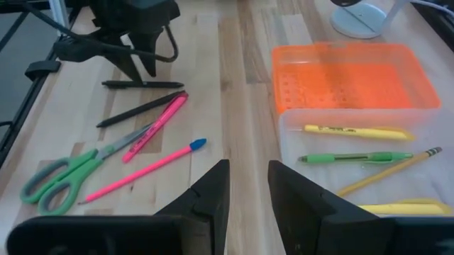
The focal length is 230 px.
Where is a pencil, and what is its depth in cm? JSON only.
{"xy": [386, 172], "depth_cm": 28.4}
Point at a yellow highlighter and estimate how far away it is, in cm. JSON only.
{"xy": [355, 132], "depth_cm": 30.8}
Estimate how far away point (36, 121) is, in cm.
36.8
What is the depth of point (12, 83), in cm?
41.8
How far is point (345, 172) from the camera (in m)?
0.29
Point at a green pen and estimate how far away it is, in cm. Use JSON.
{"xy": [348, 157], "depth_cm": 29.6}
